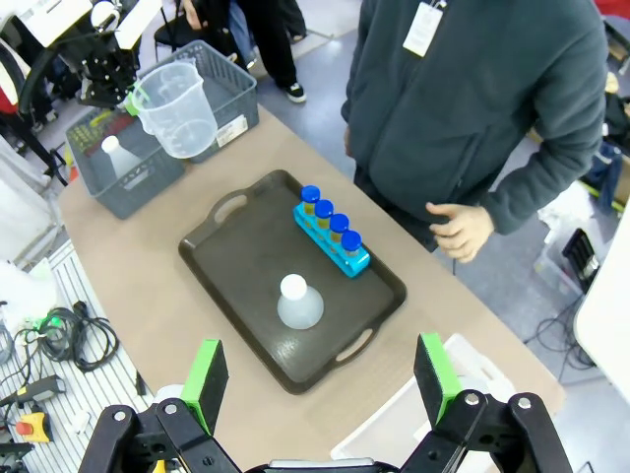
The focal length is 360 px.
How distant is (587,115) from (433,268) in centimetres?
40.9

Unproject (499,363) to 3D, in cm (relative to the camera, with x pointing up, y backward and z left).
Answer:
(-23.0, -59.5, -35.1)

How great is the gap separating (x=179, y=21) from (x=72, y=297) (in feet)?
6.530

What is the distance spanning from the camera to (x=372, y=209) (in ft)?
2.428

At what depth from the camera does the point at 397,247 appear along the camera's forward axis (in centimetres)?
70.4

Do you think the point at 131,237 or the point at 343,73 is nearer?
the point at 131,237

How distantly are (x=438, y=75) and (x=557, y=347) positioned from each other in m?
1.543

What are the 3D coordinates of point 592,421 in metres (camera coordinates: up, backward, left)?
(-0.882, -1.218, -1.366)

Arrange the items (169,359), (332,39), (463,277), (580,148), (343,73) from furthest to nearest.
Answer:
(332,39), (343,73), (463,277), (169,359), (580,148)

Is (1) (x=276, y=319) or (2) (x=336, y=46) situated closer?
(1) (x=276, y=319)

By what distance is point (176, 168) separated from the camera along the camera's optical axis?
773mm

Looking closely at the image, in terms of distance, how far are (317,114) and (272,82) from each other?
0.449 meters

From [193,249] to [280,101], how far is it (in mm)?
1695

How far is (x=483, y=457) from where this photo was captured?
0.496m

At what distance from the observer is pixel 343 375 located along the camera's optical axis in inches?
23.99

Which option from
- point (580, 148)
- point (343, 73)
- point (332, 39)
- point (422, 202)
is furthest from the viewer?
point (332, 39)

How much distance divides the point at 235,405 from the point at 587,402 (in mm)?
1697

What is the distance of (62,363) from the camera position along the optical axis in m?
0.756

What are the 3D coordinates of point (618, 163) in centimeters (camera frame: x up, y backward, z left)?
(45.6, -148.4, -174.2)

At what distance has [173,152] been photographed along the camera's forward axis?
0.469 metres

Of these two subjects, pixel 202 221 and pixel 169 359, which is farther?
pixel 202 221

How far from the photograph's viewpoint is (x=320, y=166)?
79.4cm

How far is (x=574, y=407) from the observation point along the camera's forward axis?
1.265 metres
